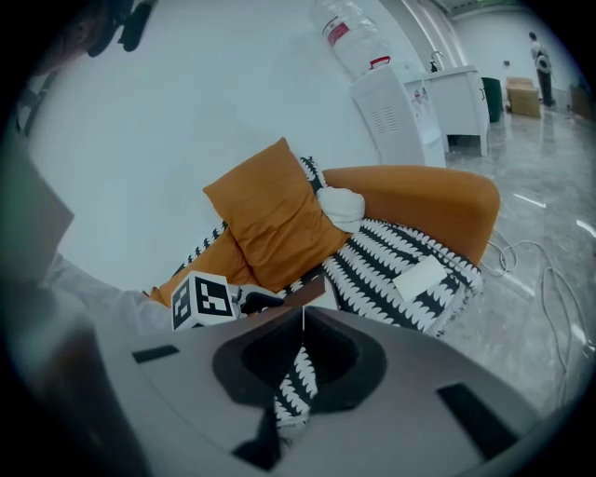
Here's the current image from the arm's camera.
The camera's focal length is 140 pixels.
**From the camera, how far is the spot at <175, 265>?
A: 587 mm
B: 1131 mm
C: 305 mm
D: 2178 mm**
A

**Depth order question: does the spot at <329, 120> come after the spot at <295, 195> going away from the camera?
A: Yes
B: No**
A

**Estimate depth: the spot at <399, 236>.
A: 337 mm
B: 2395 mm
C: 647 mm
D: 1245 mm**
A

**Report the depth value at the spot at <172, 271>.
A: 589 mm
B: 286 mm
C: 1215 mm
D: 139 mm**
A

